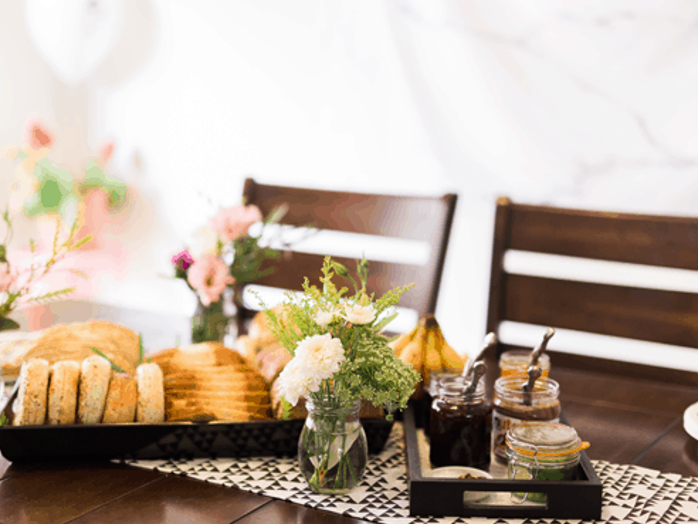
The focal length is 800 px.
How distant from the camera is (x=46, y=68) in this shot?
11.5 feet

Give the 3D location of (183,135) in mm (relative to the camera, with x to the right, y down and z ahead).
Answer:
(-698, -533, 3342)

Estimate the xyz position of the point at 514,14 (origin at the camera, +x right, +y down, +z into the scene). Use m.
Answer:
(0.54, -0.80, 2.61)

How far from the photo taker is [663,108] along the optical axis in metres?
2.43

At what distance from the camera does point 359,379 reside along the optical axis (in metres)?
0.95

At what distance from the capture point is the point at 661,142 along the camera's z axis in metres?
2.45

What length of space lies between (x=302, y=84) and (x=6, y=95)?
130 cm

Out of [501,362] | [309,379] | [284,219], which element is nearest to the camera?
[309,379]

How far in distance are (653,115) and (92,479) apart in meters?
2.05

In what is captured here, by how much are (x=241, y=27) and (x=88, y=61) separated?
657 mm

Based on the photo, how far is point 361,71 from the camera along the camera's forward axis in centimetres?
294

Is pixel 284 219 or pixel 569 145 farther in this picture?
pixel 569 145

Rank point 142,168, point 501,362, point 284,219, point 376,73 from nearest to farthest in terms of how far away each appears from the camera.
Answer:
point 501,362, point 284,219, point 376,73, point 142,168

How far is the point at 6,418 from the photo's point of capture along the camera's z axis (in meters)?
1.05

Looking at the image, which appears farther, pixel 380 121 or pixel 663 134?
pixel 380 121

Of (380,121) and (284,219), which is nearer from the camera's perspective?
(284,219)

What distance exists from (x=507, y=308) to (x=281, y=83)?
1687mm

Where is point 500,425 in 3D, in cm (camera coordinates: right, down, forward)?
(20, 21, 106)

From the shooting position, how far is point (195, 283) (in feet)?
4.48

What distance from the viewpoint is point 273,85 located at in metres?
3.12

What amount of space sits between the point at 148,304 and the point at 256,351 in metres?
2.24

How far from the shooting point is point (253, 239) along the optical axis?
143 centimetres

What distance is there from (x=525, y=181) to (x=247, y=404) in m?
1.79
